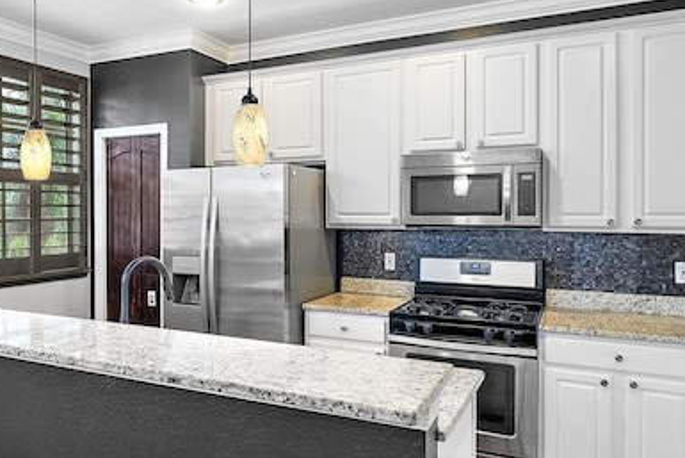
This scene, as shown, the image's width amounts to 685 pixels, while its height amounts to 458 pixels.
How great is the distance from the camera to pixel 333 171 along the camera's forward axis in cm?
391

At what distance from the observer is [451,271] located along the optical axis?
12.9 feet

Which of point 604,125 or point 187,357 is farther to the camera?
point 604,125

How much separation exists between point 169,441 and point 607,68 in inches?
111

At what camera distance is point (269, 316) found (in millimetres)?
3566

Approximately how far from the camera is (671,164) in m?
3.22

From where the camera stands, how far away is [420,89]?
145 inches

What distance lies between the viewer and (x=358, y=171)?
3.85 metres

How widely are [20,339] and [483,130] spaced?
2658mm

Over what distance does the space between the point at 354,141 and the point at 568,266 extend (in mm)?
1446

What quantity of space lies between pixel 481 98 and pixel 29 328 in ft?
8.73

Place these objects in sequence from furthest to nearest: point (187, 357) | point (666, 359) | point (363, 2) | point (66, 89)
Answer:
point (66, 89) > point (363, 2) > point (666, 359) > point (187, 357)

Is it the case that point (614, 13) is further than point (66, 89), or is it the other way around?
point (66, 89)

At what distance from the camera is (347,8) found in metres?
3.69

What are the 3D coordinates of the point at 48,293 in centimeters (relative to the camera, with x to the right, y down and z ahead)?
(-209, 46, 414)

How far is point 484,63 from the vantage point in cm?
355

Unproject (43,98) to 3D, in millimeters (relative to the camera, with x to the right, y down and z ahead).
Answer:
(-2121, -923, 4090)

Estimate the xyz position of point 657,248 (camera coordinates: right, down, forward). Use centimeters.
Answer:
(168, 10, 352)

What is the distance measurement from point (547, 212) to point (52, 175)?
3.25 metres

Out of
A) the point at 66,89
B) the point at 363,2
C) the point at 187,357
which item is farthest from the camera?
the point at 66,89

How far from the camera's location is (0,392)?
2070 millimetres

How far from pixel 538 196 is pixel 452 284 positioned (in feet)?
2.69

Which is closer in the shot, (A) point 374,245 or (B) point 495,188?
(B) point 495,188
